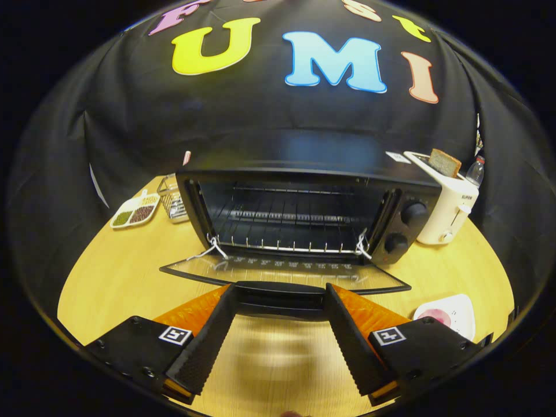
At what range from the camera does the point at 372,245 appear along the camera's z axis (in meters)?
0.245

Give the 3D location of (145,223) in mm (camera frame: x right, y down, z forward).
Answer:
(-352, 42, 398)

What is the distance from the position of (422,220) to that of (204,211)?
0.294 metres

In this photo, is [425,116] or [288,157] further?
[425,116]

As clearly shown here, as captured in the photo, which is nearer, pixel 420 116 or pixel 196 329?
pixel 196 329

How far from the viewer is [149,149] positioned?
561mm

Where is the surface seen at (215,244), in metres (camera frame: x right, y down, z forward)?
(-0.091, 0.059, 0.258)

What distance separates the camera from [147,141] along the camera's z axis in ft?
1.769

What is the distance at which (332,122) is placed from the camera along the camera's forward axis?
1.731 ft

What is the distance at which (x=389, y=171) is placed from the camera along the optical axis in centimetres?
18.7

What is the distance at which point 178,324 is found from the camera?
7.1 cm

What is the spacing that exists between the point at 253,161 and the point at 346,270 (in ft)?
0.791

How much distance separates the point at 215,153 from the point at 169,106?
1.598 feet

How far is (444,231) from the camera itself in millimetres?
268

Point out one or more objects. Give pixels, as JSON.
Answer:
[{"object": "black toaster oven", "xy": [310, 214]}, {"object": "white toaster", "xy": [449, 208]}, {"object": "bottle", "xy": [476, 171]}, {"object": "wire basket", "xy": [172, 200]}, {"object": "wooden table", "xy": [119, 278]}]

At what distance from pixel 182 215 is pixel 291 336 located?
36.9 centimetres

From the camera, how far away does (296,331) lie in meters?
0.186

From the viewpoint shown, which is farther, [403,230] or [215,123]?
[215,123]
